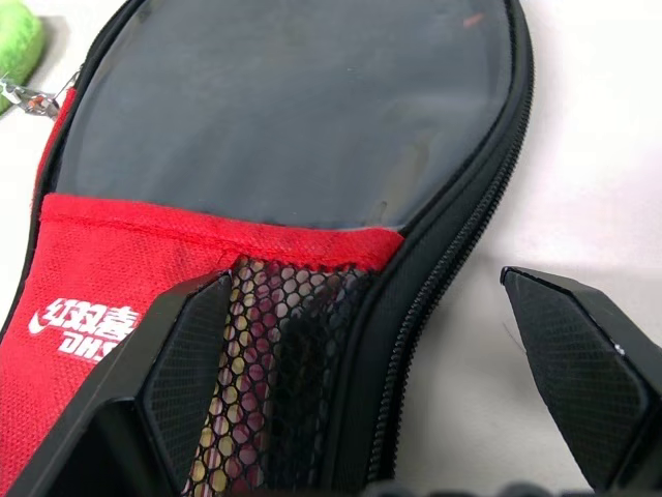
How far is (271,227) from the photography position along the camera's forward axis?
10.8 centimetres

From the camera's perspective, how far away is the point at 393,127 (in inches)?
4.71

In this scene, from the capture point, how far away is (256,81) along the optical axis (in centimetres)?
14.4

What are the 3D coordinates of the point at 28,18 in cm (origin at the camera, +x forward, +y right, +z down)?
(23.0, -17.0, -13.2)

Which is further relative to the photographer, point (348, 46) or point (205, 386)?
point (348, 46)

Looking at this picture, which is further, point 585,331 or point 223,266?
point 223,266

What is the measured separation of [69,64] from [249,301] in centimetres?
21.6

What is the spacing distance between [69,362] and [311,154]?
8.8 cm

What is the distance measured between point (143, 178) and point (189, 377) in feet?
0.296

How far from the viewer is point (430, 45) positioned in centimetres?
12.9

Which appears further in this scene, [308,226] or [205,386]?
[308,226]

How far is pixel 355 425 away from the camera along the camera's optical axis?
8.6 cm

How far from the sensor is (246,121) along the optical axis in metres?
0.135

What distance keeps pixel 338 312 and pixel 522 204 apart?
0.231 feet

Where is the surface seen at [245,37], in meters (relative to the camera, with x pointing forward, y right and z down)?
(0.156, -0.031, -0.081)

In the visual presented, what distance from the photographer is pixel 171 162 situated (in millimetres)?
139

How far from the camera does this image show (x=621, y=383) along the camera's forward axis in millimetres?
63

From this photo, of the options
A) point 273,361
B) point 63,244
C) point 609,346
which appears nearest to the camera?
point 609,346

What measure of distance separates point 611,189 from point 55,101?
24.6 cm

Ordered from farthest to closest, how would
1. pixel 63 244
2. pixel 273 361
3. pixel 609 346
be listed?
pixel 63 244 > pixel 273 361 > pixel 609 346

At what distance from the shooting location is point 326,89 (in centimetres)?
13.2

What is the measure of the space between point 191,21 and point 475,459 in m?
0.188

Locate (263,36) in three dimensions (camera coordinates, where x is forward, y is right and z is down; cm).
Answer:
(15.3, -2.4, -8.0)
